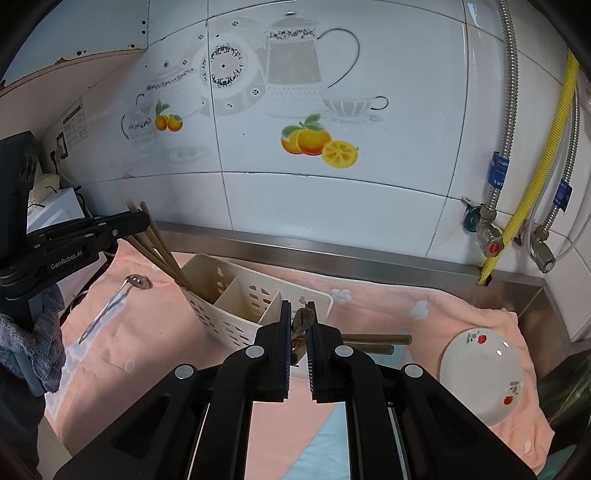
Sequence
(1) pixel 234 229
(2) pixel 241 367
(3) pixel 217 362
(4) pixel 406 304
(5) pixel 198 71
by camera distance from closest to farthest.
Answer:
(2) pixel 241 367
(5) pixel 198 71
(3) pixel 217 362
(4) pixel 406 304
(1) pixel 234 229

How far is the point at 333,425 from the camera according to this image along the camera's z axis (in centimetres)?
23.8

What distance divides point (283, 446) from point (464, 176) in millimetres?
427

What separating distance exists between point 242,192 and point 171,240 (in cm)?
20.5

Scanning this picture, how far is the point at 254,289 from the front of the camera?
293mm

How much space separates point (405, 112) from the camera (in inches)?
8.11

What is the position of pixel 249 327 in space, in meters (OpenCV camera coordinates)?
(-0.048, 0.080, 0.225)

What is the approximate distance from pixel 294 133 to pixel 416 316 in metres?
0.351

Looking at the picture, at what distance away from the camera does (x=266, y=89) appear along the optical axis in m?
0.229

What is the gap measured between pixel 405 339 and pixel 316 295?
13.0 centimetres

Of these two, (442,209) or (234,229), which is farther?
(234,229)

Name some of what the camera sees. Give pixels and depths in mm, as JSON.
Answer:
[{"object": "pink towel", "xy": [148, 351], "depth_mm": 314}, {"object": "metal slotted spoon", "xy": [138, 281], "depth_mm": 408}, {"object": "cream utensil holder", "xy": [236, 325], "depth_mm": 237}]

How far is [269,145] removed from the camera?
0.917 feet

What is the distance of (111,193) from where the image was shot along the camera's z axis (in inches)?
16.78

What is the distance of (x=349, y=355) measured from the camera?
73 millimetres

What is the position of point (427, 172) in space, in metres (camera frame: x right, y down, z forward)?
(0.169, -0.100, 0.243)

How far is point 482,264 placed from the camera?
291 millimetres

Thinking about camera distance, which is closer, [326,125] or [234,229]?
[326,125]
